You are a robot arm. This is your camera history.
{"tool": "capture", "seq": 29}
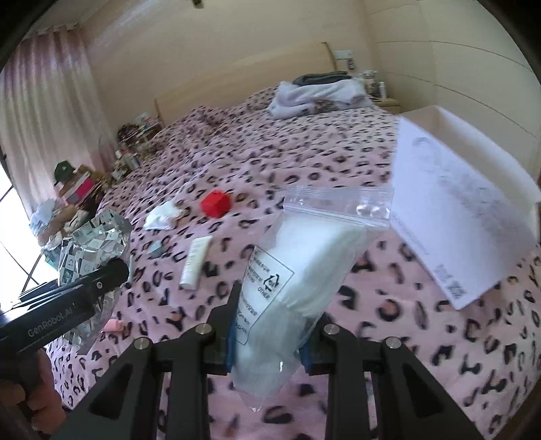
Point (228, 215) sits four hundred forty-eight millimetres from the camera.
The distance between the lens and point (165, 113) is one thousand five hundred twenty-five millimetres.
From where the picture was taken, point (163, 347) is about sixty-six millimetres away.
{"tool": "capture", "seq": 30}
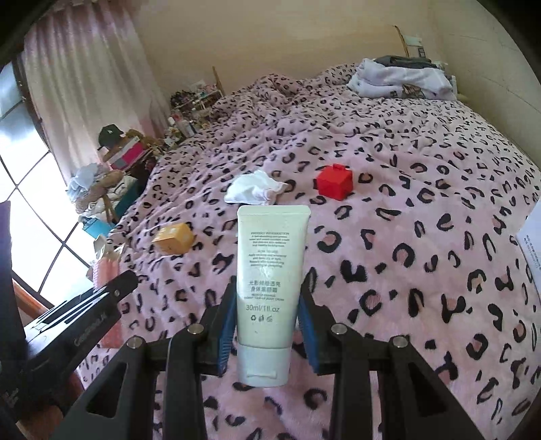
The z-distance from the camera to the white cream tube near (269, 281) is one hundred six millimetres.
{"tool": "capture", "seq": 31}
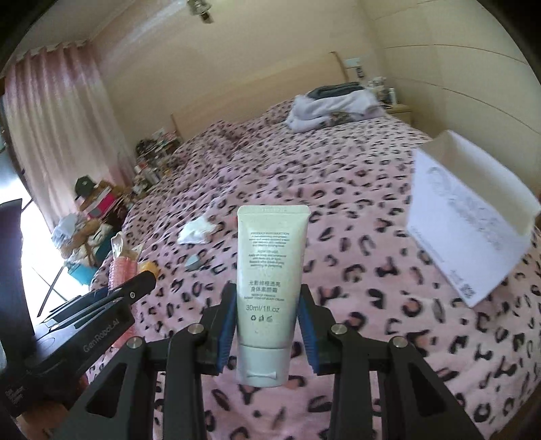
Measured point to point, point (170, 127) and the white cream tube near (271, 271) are two thousand one hundred forty-three millimetres apart.
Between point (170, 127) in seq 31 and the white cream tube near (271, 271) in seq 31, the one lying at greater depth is point (170, 127) in seq 31.
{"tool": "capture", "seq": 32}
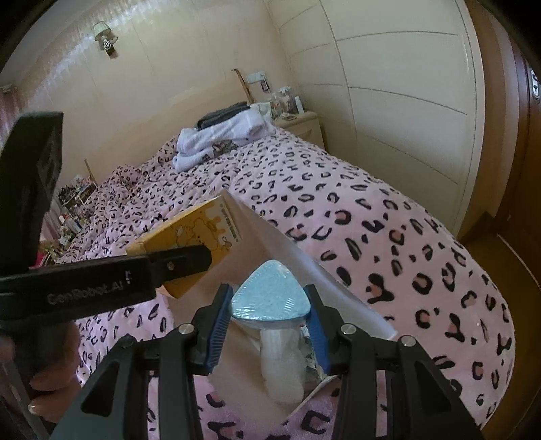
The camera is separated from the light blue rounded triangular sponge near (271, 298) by one hundred seven millimetres.
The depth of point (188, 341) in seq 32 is seventy-two millimetres.
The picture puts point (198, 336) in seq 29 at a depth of seventy-one millimetres.
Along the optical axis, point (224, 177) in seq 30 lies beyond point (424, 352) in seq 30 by three hundred ninety-four millimetres.
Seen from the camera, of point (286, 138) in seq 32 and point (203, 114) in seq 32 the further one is point (203, 114) in seq 32.
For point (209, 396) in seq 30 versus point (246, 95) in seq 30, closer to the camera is point (209, 396) in seq 30.
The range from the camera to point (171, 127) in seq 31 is one thousand six hundred ninety-eight millimetres.
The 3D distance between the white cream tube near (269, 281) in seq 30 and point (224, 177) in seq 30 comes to four hundred eighty-five millimetres.
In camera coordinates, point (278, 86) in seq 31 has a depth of one thousand four hundred thirty-eight millimetres.
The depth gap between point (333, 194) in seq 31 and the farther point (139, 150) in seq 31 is one thousand two hundred ninety-one millimetres.
